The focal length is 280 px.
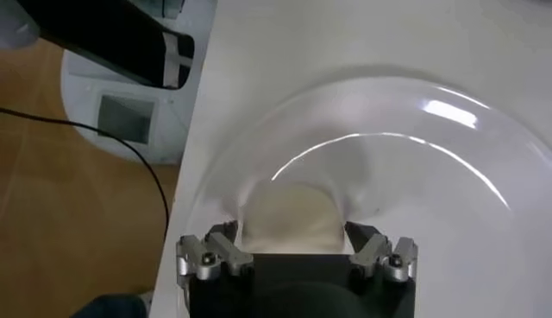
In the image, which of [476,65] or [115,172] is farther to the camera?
[115,172]

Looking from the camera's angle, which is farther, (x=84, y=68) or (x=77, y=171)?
(x=77, y=171)

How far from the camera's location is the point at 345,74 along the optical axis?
25.7 cm

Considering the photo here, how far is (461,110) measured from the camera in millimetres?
221

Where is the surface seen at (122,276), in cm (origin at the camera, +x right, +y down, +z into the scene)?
(-56.5, 42.0, 101.2)

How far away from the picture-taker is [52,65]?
115.7cm

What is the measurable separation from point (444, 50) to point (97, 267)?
1.224 meters

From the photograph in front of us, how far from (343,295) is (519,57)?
0.874 ft

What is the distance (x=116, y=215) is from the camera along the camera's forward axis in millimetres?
1038

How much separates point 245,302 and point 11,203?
1399 millimetres

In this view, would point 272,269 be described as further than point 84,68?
No

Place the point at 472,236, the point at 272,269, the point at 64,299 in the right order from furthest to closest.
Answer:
the point at 64,299 → the point at 472,236 → the point at 272,269

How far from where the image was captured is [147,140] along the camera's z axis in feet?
2.702

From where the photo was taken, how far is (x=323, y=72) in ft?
0.850

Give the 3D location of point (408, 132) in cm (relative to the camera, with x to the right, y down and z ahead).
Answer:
(10.7, -2.3, 23.2)

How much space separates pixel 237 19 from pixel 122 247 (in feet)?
3.364

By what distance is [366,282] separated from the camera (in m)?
0.142

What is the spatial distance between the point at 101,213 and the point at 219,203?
1032mm

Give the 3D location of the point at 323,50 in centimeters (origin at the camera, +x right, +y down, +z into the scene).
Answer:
(4.1, -10.2, 26.1)

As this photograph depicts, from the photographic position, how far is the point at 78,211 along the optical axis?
1054mm

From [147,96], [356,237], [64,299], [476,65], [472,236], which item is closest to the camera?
[356,237]

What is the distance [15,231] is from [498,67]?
1.490 meters

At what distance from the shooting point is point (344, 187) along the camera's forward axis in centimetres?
23.9
